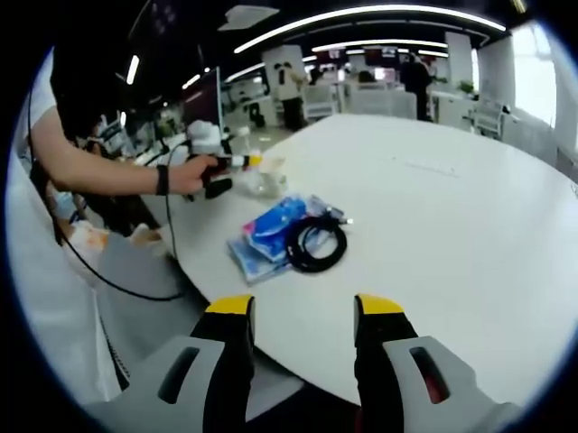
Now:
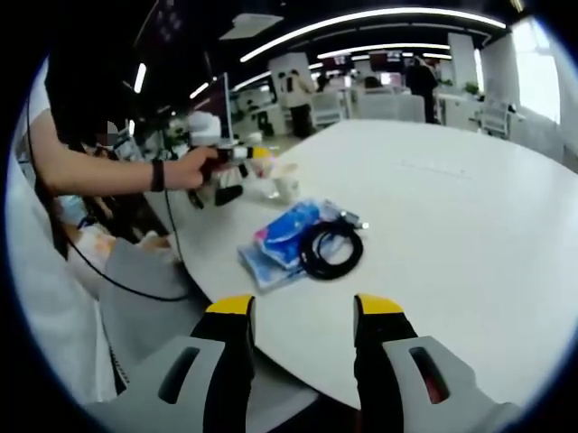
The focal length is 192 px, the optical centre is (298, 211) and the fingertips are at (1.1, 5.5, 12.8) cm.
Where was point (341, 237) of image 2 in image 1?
[326, 232]
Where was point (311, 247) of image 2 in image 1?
[297, 241]
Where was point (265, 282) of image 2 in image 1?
[253, 275]
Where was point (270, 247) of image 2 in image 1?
[257, 241]
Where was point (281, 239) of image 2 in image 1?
[268, 233]
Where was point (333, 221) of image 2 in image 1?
[319, 216]
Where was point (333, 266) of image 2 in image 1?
[318, 260]
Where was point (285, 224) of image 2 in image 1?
[272, 218]
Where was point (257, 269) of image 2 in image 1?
[245, 262]
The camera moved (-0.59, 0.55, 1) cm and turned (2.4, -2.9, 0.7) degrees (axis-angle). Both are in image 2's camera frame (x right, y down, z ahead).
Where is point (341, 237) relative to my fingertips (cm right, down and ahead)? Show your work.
Match in image 1: (326, 232)
Lens distortion: small
With the camera's turn undone = (326, 232) rotated by (-2.4, 2.9, -0.7) degrees = (336, 240)
Disparity in x = 336 - 341 = -5 px, too small to triangulate
Estimated depth ≈ 33.0 cm
Right of the camera ≈ 7.7 cm
Down from the camera ≈ 4.7 cm
Offset = (right, down, depth) - fingertips = (7.7, 4.7, 33.0) - (1.1, 5.5, 12.8) = (6.6, -0.8, 20.2) cm
If I closed now, would that point be between the fingertips? no
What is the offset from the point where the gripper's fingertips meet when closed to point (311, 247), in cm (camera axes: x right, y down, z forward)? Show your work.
Match in image 1: (297, 241)
Lens distortion: small
With the camera's turn undone = (297, 241) rotated by (-2.4, 2.9, -0.7) degrees = (307, 249)
Disparity in x = 307 - 311 = -4 px, too small to triangulate
Estimated depth ≈ 31.1 cm
Right of the camera ≈ 2.2 cm
Down from the camera ≈ 6.0 cm
Offset = (right, down, depth) - fingertips = (2.2, 6.0, 31.1) - (1.1, 5.5, 12.8) = (1.1, 0.5, 18.3) cm
If I closed now, would that point be between the fingertips? no
